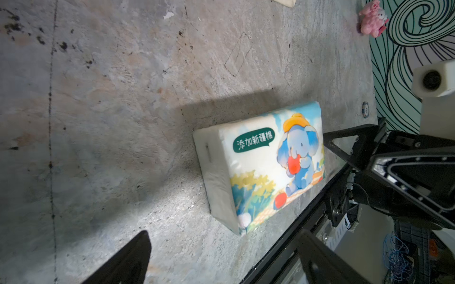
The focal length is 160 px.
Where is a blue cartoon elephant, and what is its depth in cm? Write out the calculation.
Position in the image: (299, 143)
Opposite edges: (290, 195), (303, 116)
Apparent size = √((303 − 290)² + (195 − 116)²) = 80 px
True size ≈ 8.1 cm
Distance = focal length × true size / apparent size = 160 × 8.1 / 80 = 16.2 cm
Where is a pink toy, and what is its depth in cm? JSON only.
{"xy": [375, 20], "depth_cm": 35.7}
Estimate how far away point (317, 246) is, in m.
0.08
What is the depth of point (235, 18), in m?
0.19
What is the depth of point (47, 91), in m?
0.11
